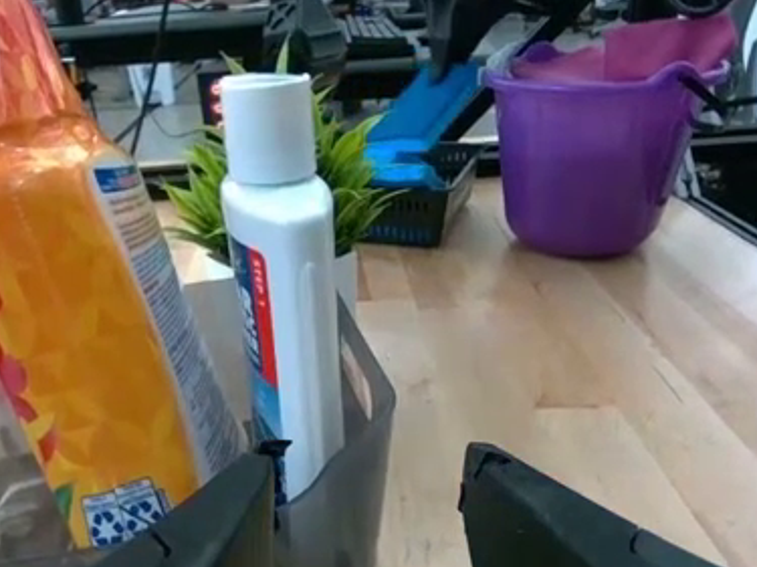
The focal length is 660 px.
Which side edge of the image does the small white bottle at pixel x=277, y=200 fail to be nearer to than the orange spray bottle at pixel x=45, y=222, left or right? left
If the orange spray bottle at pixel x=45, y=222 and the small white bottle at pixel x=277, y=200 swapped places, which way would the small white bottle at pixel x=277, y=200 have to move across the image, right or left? left
